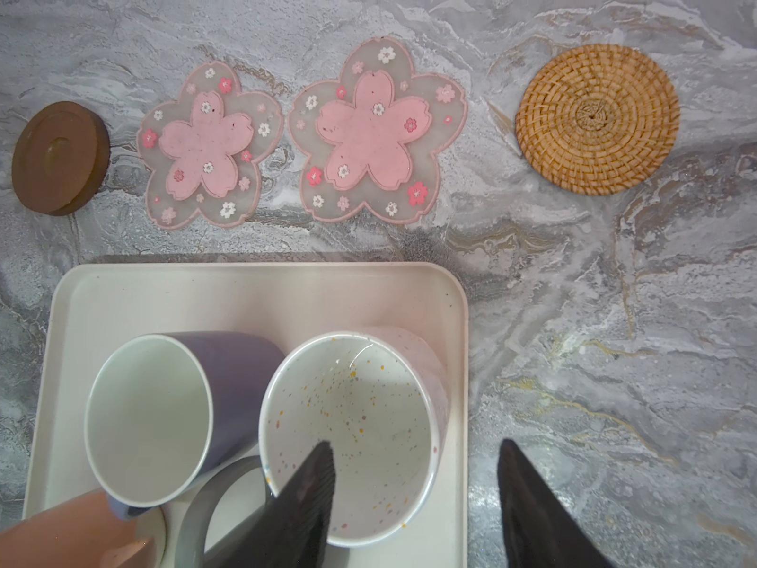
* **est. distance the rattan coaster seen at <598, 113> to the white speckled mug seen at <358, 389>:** 0.258 meters
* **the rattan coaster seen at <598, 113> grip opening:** 0.107 meters
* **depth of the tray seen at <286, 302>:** 0.264 meters
